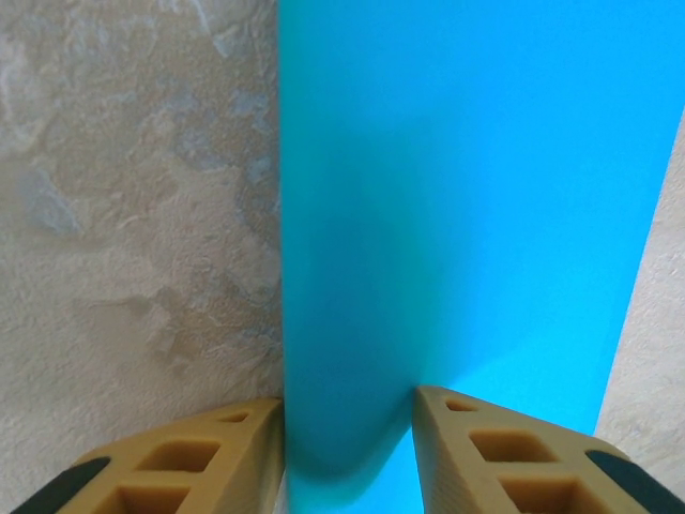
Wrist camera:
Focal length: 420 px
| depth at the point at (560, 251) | 9.0 centimeters |
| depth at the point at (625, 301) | 10.5 centimeters |
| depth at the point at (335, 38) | 6.2 centimeters |
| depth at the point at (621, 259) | 9.8 centimeters |
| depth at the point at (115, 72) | 6.0 centimeters |
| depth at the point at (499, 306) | 9.0 centimeters |
